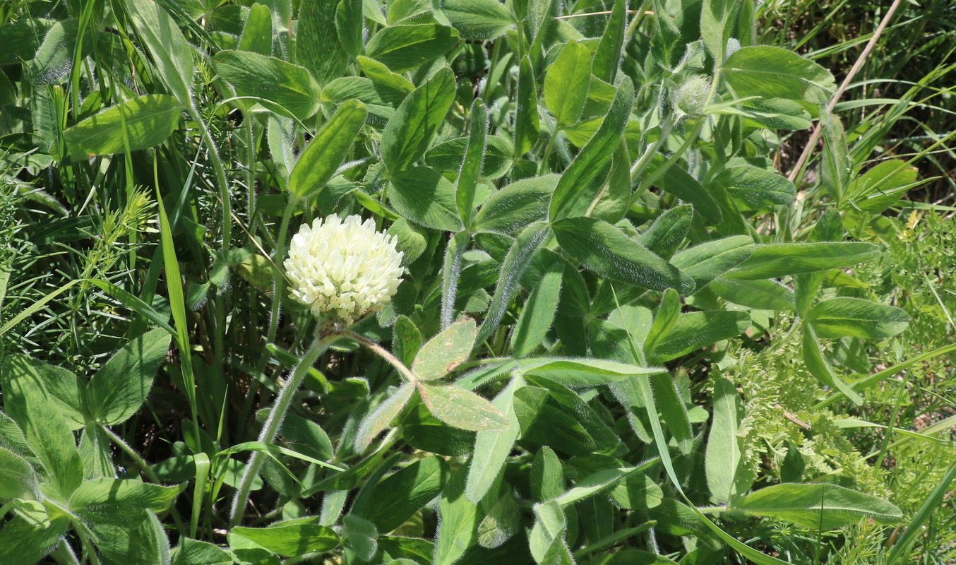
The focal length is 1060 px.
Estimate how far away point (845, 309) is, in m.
0.369
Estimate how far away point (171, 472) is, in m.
0.334
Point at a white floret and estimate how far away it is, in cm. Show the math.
Position in the image: (343, 268)
Edge pixels: (285, 261), (401, 273)
Span in the image = √((401 − 285)² + (273 − 261)²) = 117 px
Real span ≈ 3.2 cm
Depth = focal length × real span ÷ span in the image = 1060 × 3.2 ÷ 117 = 29.0 cm
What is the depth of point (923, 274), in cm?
40.0
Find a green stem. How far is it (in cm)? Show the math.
Position in the image: (275, 300)
Edge pixels: (243, 421), (291, 193)
Span in the image = √((291 − 243)² + (421 − 193)²) = 233 px
Real span ≈ 7.6 cm
Depth = focal length × real span ÷ span in the image = 1060 × 7.6 ÷ 233 = 34.6 cm
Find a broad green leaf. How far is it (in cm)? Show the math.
Position in the image: (817, 506)
Edge pixels: (739, 500), (901, 511)
Span in the image = √((901 − 739)² + (511 − 500)²) = 162 px
Real span ≈ 5.1 cm
Depth = focal length × real span ÷ span in the image = 1060 × 5.1 ÷ 162 = 33.4 cm
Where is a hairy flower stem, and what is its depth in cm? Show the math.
Position in the image: (277, 419)
Edge pixels: (229, 524), (321, 331)
Span in the image = √((321 − 229)² + (524 − 331)²) = 214 px
Real span ≈ 6.1 cm
Depth = focal length × real span ÷ span in the image = 1060 × 6.1 ÷ 214 = 30.2 cm
